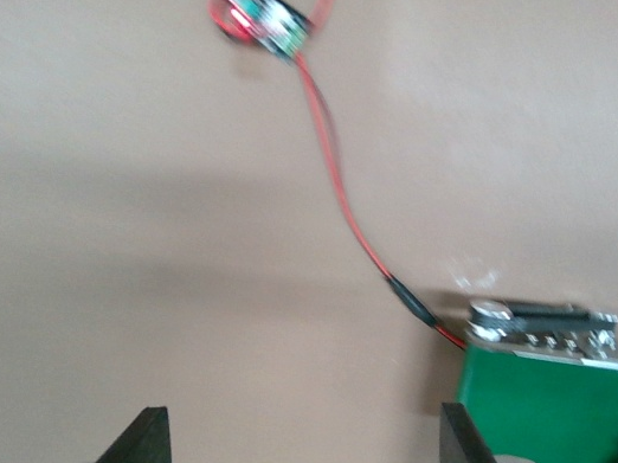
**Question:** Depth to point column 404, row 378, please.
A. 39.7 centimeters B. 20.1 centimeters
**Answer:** A

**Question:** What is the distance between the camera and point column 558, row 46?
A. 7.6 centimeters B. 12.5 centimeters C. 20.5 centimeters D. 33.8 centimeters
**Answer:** D

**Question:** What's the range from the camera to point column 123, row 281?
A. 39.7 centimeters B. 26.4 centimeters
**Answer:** A

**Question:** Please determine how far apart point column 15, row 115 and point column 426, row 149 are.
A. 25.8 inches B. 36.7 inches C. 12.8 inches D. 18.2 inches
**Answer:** C

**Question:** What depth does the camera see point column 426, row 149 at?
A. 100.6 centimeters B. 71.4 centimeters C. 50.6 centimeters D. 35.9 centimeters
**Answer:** D

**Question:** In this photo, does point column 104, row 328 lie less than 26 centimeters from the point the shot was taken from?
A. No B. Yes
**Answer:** A

